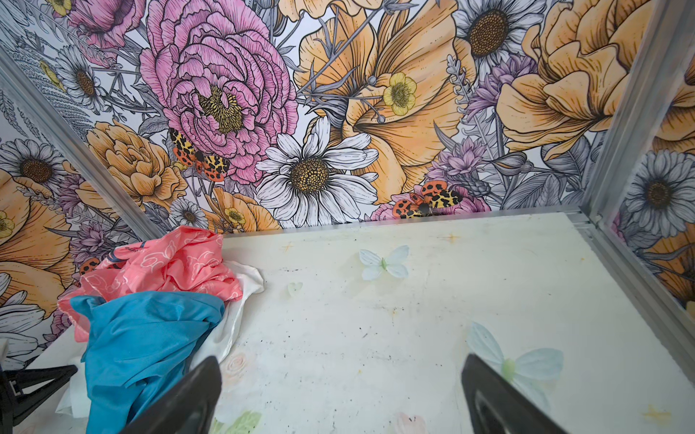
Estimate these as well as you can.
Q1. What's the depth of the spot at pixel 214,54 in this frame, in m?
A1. about 0.466 m

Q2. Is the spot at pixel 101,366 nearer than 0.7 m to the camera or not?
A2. yes

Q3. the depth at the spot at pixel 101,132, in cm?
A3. about 63.8 cm

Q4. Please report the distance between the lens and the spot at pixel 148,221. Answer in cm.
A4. about 81.7 cm

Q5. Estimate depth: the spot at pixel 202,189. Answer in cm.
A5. about 68.4 cm

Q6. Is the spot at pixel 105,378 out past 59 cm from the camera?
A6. no

